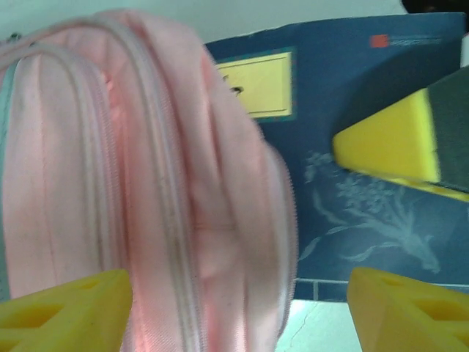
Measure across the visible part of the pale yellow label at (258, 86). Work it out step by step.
True size ~ 2.9 cm
Edges: (254, 57), (263, 117)
Size in pixels = sqrt((263 - 254)**2 + (117 - 57)**2) = 61 px
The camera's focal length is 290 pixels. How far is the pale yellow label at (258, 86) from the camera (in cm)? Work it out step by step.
Distance from the camera = focal length * true size / size in pixels = 290 * 2.9 / 61 = 13.8 cm
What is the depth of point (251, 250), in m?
0.115
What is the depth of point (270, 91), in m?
0.134
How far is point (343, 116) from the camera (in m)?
0.129
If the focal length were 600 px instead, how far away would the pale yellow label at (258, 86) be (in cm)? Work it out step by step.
Distance from the camera = focal length * true size / size in pixels = 600 * 2.9 / 61 = 28.5 cm
